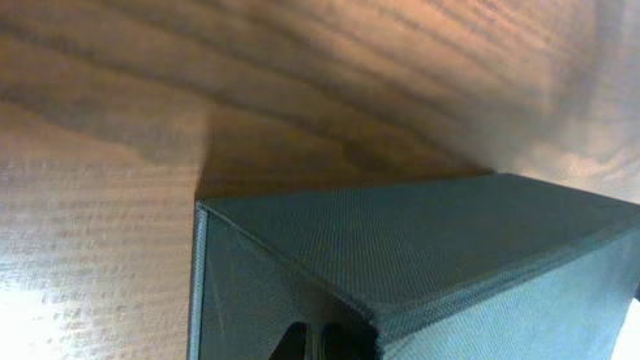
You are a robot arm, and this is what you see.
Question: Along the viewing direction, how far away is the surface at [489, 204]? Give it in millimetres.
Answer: approximately 185 millimeters

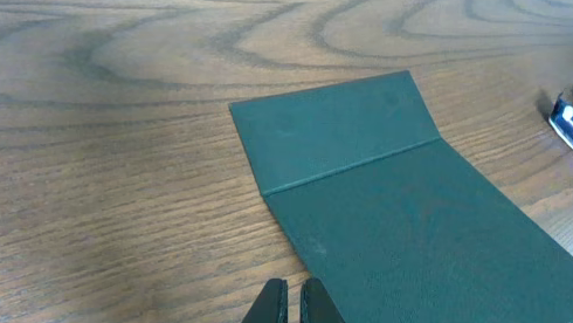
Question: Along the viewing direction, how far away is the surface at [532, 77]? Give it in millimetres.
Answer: approximately 476 millimeters

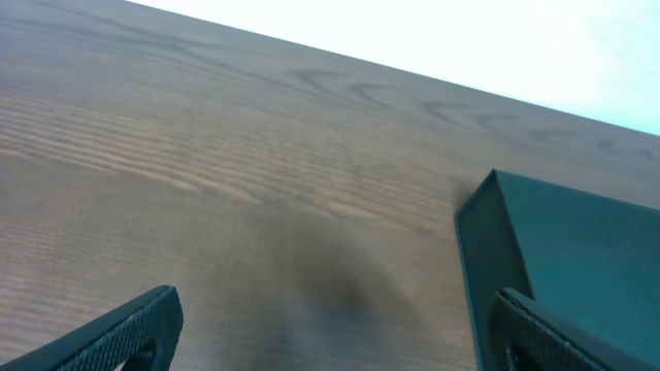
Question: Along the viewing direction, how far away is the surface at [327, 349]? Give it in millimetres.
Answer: approximately 256 millimeters

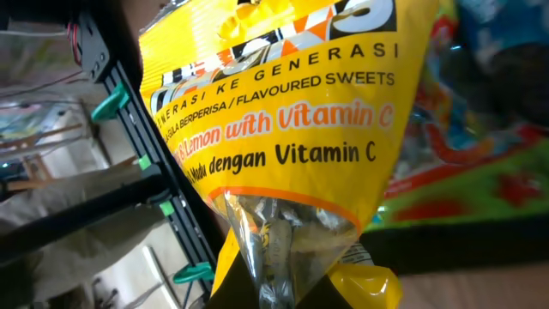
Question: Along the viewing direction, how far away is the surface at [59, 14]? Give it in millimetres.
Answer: approximately 319 millimeters

